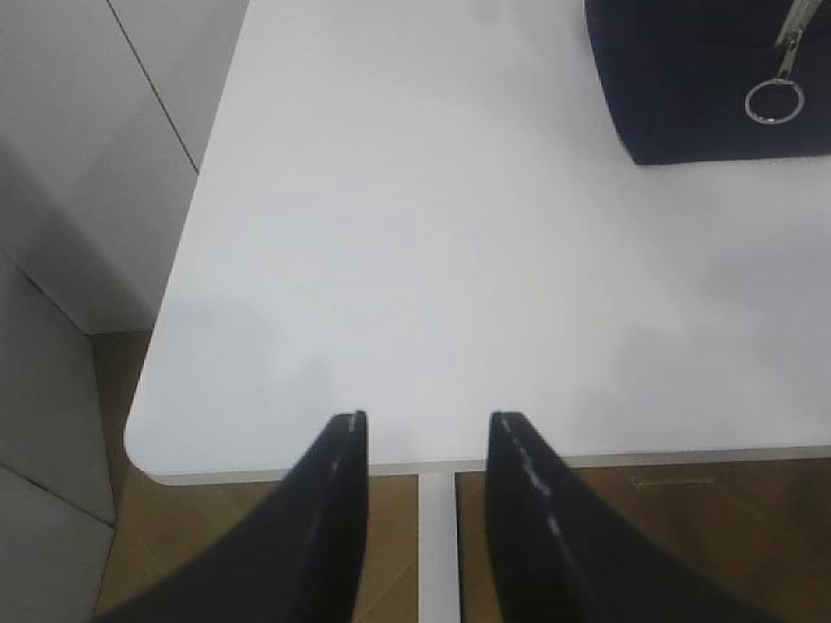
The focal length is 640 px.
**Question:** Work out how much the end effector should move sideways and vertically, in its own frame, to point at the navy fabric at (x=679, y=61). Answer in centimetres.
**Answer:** Right by 14.3 centimetres / up by 6.6 centimetres.

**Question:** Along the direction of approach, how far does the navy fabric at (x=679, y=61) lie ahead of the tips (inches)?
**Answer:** 11.2 inches.

